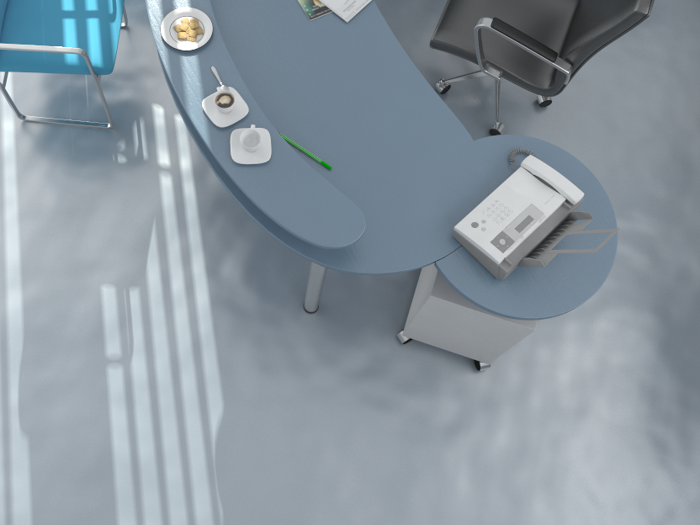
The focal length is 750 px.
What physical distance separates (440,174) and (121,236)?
1.37 meters

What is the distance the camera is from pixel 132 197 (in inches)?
120

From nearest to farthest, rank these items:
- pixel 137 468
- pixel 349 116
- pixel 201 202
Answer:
pixel 349 116 → pixel 137 468 → pixel 201 202

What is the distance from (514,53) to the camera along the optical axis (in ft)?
9.74

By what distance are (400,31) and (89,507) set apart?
2.41 meters

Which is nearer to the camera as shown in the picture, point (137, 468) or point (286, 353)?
point (137, 468)

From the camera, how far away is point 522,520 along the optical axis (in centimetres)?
279

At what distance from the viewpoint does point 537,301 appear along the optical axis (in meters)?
2.27

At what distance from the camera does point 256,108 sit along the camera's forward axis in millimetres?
2226

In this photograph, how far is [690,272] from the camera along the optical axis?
320 cm

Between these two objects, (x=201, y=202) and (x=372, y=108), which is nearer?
(x=372, y=108)

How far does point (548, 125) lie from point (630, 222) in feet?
1.83

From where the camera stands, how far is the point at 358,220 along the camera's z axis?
2.14 m

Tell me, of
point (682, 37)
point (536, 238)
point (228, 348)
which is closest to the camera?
point (536, 238)

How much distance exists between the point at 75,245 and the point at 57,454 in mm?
811

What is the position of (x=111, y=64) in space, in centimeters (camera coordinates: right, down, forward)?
(-91, -76, 281)

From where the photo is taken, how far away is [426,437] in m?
2.85

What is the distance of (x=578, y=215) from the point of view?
2273 millimetres

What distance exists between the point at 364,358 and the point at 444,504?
2.00 feet

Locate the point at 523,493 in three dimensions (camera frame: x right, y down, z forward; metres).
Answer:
(0.65, 0.86, 2.82)

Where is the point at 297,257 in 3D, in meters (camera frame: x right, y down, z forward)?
(-0.21, -0.02, 3.04)

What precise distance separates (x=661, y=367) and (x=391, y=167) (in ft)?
4.90

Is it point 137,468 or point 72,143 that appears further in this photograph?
point 72,143
